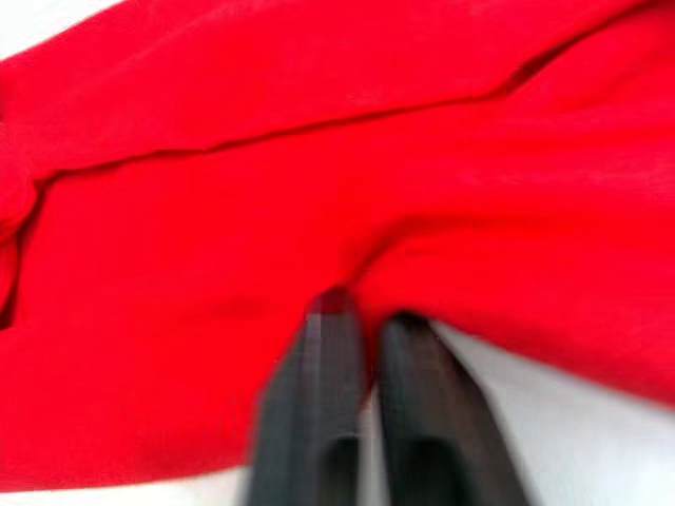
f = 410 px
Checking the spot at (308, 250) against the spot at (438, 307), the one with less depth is the spot at (438, 307).
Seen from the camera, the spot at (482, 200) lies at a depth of 0.078 meters.
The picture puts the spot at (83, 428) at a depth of 0.112 meters.
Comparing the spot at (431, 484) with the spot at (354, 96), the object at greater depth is the spot at (354, 96).
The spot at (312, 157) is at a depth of 0.116 meters.
